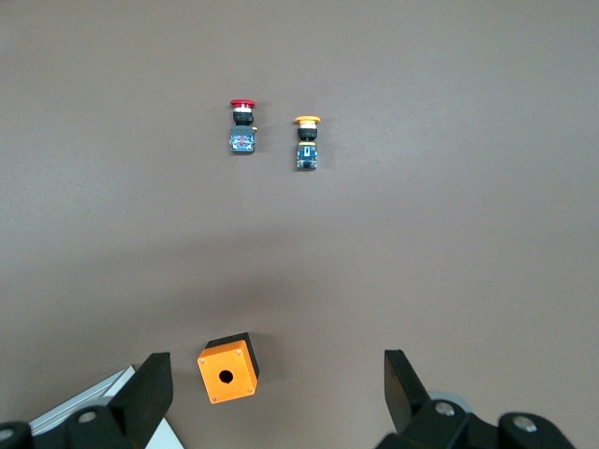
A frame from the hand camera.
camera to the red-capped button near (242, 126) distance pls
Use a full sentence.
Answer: The z-distance from the camera to the red-capped button near (242, 126) is 54.4 centimetres.
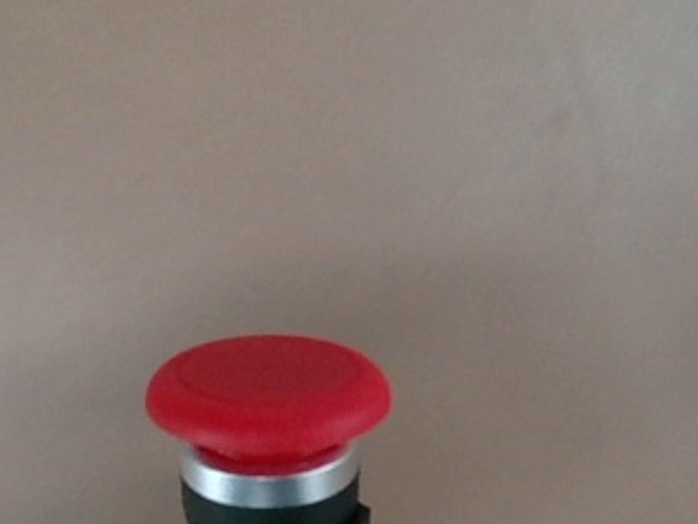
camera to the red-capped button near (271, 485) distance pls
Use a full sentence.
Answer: The z-distance from the camera to the red-capped button near (271, 485) is 13.4 centimetres.
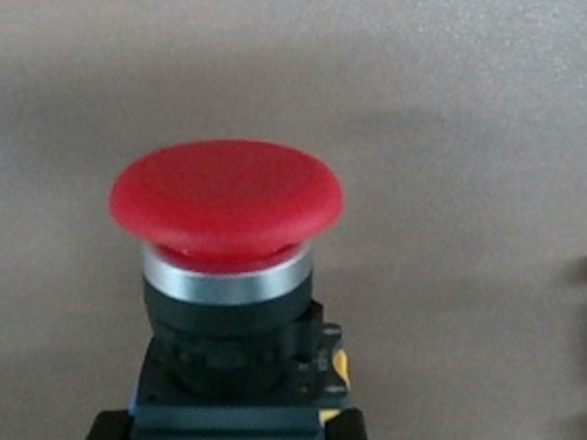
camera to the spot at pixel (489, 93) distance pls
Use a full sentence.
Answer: The z-distance from the camera to the spot at pixel (489, 93) is 18.4 centimetres.
